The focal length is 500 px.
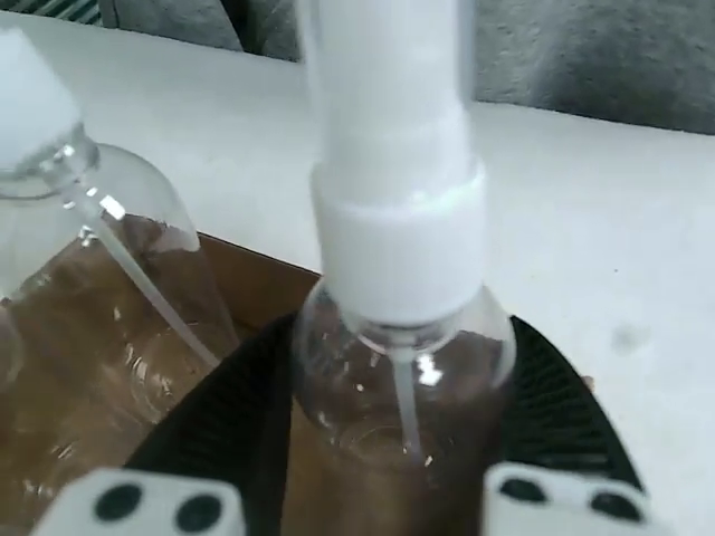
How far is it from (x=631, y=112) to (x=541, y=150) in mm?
52

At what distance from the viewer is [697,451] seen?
16.6cm

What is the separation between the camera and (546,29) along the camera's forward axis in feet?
0.72

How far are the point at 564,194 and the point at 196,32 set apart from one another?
0.741 feet

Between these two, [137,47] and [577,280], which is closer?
[577,280]

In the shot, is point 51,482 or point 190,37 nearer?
point 51,482

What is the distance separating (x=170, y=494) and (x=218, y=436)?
17mm

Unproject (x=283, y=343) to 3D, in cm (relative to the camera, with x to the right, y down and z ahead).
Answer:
(-2.0, 1.7, 11.7)

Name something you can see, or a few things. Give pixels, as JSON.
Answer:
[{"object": "clear spray bottle", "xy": [397, 381]}]

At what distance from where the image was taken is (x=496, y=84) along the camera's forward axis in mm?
248

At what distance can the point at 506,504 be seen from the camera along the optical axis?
0.07 meters

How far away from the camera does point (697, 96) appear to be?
23.1 cm

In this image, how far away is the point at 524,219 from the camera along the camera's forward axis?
0.22 meters

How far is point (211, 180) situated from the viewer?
221 millimetres

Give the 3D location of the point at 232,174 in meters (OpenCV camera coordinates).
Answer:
(-0.060, -0.042, 0.224)

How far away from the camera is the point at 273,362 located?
0.362ft

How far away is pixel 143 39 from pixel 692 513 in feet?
1.06
